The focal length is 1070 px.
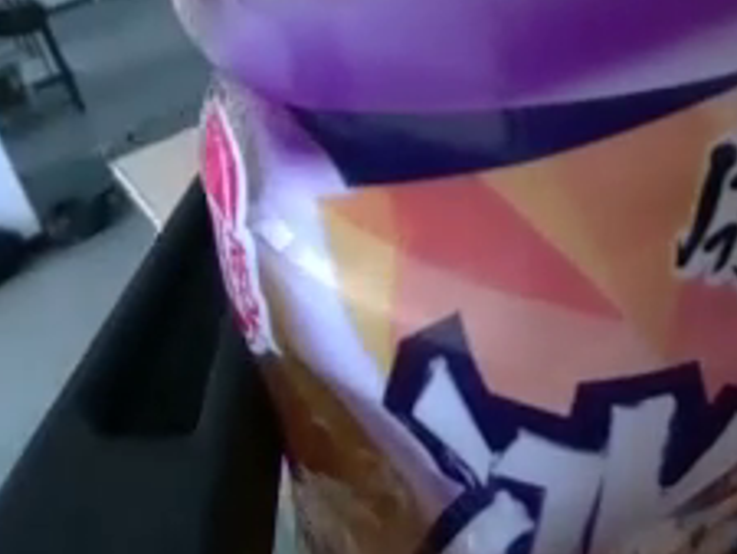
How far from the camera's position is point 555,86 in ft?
0.19

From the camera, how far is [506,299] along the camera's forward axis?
0.221 ft

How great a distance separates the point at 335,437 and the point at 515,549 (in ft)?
0.05

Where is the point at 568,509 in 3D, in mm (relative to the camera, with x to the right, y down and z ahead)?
(14, 16, 75)

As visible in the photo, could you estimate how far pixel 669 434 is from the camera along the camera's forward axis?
0.07m

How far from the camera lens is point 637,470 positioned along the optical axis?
7.3 cm

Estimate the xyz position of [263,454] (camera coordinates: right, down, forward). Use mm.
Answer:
(-8, 14, 91)

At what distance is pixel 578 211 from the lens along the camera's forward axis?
0.06 meters

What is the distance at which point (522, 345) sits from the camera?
0.07m

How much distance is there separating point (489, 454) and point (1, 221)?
3352 mm

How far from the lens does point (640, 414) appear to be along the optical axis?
0.231 feet

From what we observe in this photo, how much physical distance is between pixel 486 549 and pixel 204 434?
22mm

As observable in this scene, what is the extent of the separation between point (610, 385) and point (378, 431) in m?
0.02

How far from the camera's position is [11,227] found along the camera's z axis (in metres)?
3.26

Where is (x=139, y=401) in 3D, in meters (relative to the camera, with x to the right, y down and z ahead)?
(-0.018, 0.010, 0.088)

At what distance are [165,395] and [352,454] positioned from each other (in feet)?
0.06

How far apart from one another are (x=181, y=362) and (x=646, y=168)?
4.5 centimetres

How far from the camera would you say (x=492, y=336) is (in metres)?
0.07
